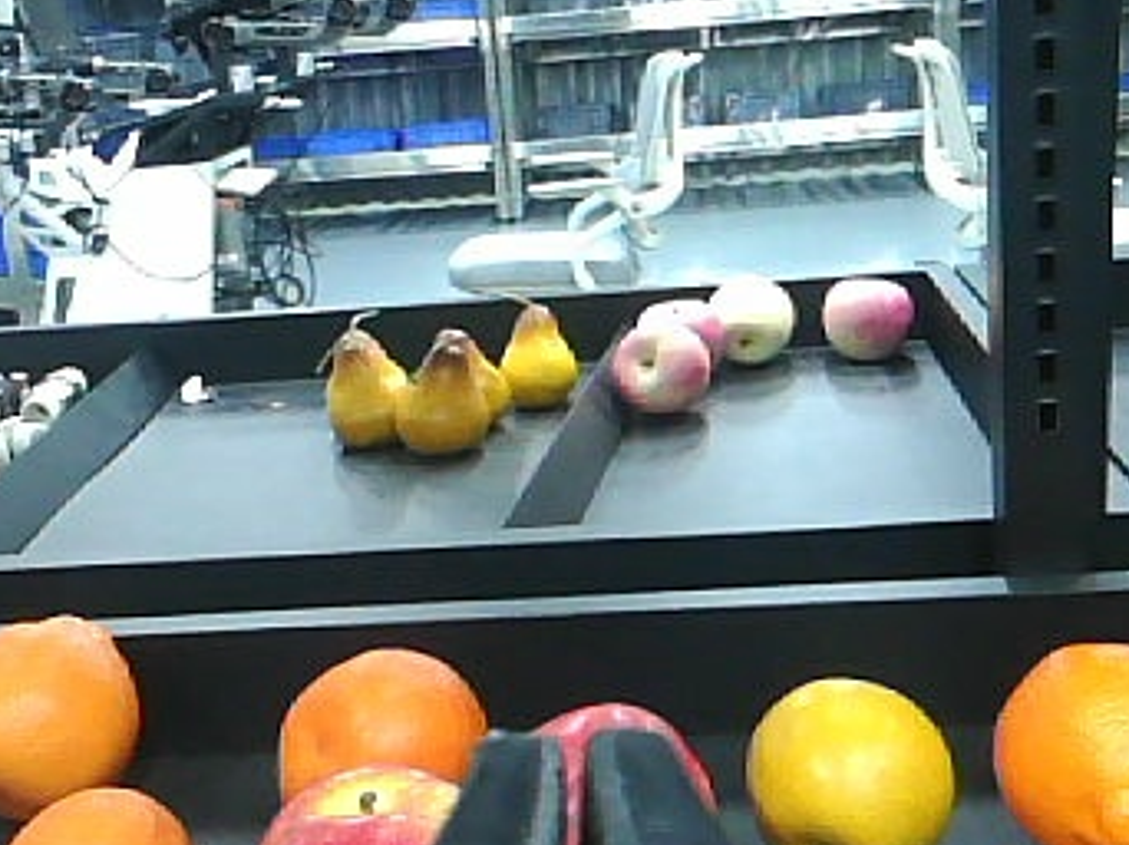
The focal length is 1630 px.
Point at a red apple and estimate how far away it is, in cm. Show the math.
Position in the image: (658, 364)
Edges: (609, 366), (711, 366)
Size in the image = 711 - 609 = 102 px
Physical size ≈ 8.6 cm
Depth = focal length * physical size / size in the image = 1630 * 8.6 / 102 = 137.4 cm
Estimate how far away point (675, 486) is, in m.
1.203
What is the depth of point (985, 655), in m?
0.794
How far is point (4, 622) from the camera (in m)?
0.926
